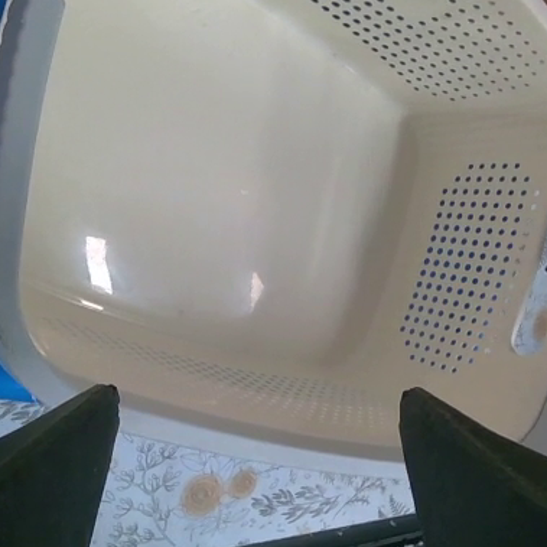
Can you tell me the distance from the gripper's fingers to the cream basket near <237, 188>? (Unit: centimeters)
28.8 centimetres away.
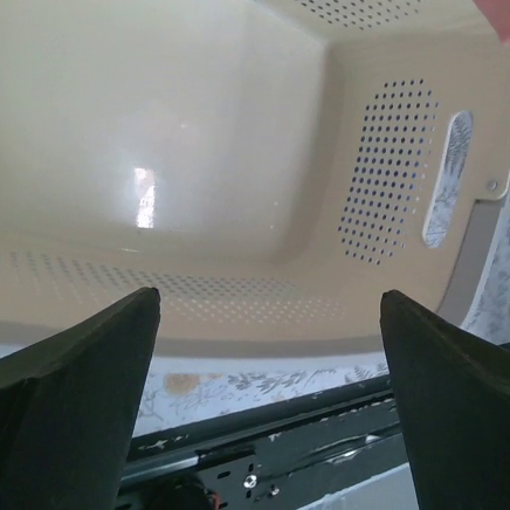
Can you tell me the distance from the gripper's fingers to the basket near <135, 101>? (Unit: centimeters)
27.8 centimetres away.
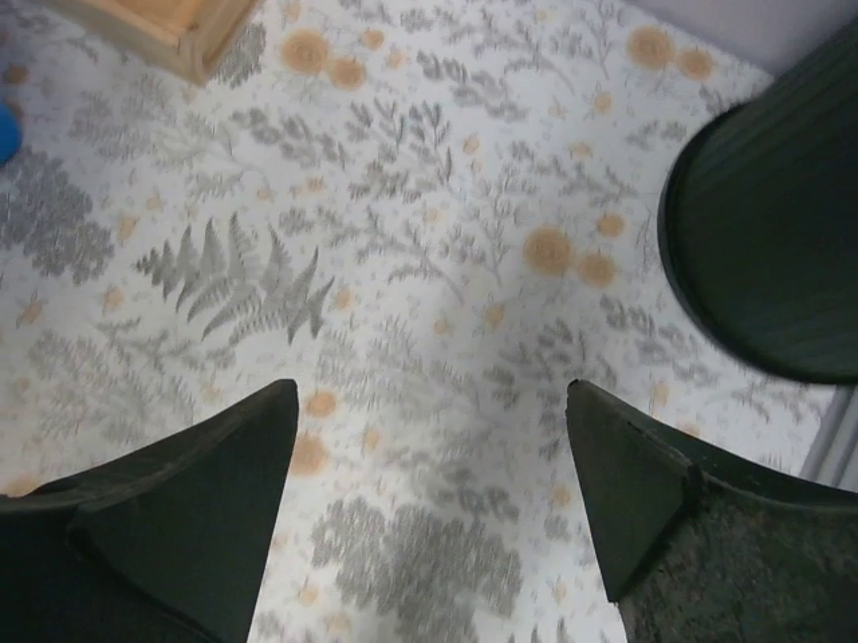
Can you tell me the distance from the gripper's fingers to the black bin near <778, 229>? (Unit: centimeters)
26.4 centimetres away.
